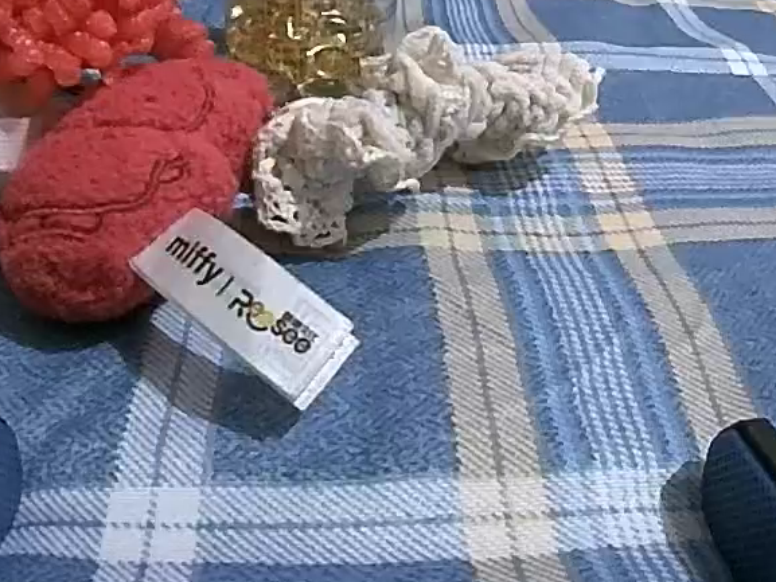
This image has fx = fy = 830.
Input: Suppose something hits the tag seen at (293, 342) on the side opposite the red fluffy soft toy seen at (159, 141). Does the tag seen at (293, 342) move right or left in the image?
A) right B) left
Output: B)
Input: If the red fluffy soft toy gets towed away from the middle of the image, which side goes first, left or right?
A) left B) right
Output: A)
